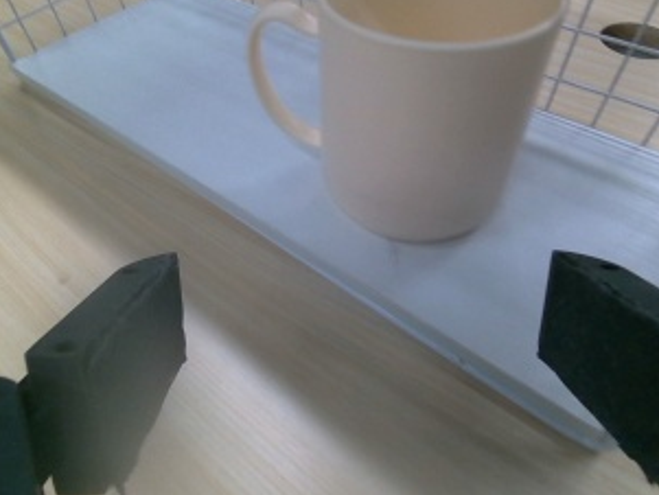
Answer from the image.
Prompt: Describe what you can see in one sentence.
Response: A cream-coloured mug stands on a pale grey shelf with wire mesh behind it, above a light wood-grain surface, with two dark gripper fingers in the foreground.

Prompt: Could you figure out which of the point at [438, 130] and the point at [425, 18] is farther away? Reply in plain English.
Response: My answer is the point at [425, 18].

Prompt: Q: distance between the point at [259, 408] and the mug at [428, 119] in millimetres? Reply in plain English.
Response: About 121 millimeters apart.

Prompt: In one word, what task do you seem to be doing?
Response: Grasping

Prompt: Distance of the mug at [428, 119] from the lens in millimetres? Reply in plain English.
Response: Somewhere near 157 millimeters.

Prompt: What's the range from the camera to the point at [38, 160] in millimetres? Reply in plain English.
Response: The depth is 273 millimeters.

